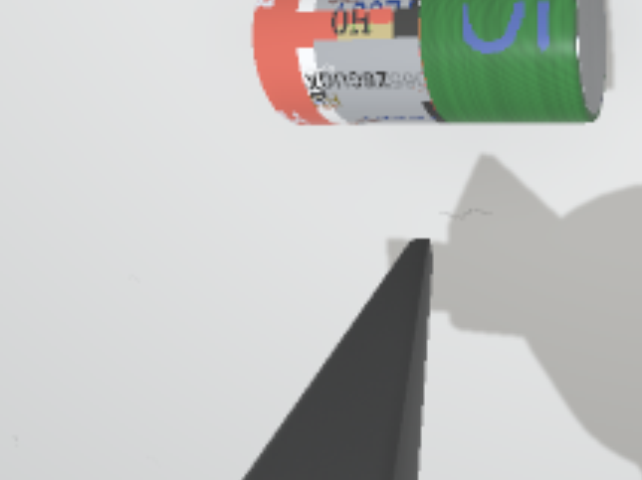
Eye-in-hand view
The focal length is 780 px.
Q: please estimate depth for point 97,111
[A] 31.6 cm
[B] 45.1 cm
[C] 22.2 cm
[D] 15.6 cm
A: C
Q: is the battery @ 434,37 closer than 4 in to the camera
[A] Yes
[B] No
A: B
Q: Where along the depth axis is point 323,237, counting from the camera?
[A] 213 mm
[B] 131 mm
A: A
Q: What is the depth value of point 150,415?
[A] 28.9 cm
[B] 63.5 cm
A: A
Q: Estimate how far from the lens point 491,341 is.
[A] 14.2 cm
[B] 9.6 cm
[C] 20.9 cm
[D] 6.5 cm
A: C
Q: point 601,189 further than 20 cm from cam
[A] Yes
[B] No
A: B
